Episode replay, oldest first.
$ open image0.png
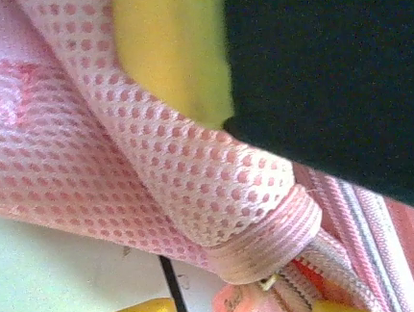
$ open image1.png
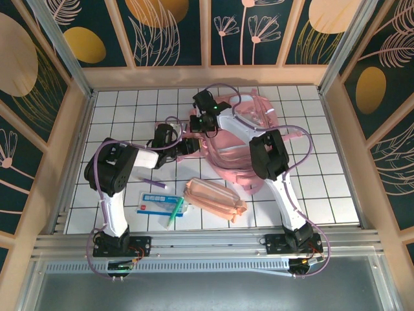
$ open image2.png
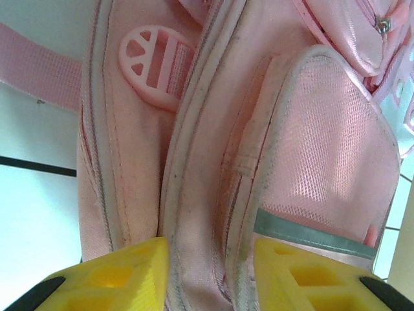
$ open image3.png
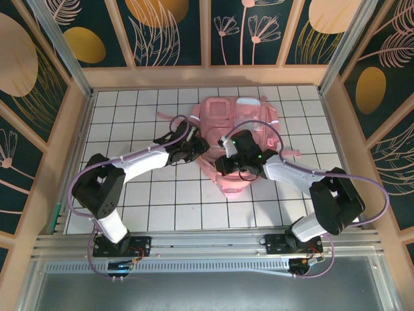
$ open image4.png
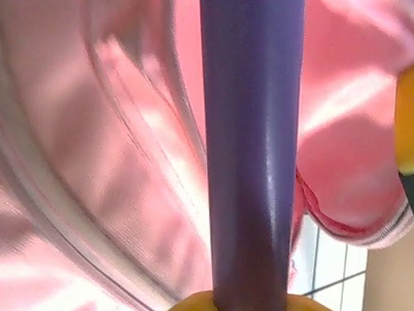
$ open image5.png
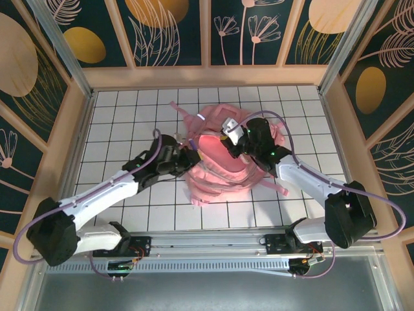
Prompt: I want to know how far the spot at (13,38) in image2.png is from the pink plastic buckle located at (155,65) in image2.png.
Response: ~72mm.

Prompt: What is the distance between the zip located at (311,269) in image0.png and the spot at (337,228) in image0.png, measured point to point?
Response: ~18mm.

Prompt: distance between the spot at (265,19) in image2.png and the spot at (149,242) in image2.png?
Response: ~104mm.

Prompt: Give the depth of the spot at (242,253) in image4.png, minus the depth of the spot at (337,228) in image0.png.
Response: -25mm.

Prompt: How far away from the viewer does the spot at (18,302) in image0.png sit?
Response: ~94mm.

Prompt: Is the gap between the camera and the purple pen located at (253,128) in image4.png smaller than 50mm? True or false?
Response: False.

